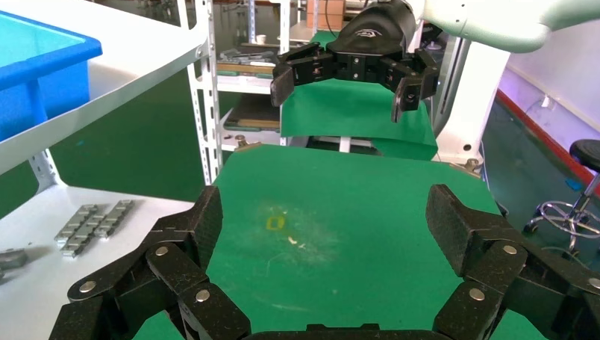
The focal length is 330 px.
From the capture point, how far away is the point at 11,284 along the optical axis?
1.939 feet

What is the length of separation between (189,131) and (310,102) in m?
1.573

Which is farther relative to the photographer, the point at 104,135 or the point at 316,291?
the point at 104,135

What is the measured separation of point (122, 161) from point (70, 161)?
33.3 centimetres

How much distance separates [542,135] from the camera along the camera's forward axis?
2.840 meters

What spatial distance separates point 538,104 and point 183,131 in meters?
3.147

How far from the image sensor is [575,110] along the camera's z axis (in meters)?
2.525

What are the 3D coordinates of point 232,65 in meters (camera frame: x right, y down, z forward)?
(-0.362, -0.558, 1.740)

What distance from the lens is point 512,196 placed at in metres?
2.130

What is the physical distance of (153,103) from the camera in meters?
3.004

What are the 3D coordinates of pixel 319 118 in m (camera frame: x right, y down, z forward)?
(0.079, -0.208, 1.317)

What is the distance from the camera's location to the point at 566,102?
8.696 ft

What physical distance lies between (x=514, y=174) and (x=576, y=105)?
32.39 inches

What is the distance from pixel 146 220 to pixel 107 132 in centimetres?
213.1

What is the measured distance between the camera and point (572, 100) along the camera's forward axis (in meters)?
2.586

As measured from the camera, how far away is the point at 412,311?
451mm

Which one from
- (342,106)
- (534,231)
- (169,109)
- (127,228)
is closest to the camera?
(127,228)

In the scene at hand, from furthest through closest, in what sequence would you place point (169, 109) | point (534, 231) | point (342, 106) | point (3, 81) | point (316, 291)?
point (169, 109), point (534, 231), point (342, 106), point (316, 291), point (3, 81)

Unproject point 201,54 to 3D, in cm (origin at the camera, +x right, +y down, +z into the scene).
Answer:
(-16.7, -19.6, 55.0)

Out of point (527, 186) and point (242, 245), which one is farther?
point (527, 186)

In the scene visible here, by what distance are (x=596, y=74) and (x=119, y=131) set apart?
11.926ft

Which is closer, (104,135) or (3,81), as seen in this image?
(3,81)

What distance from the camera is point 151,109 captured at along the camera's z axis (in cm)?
289.4
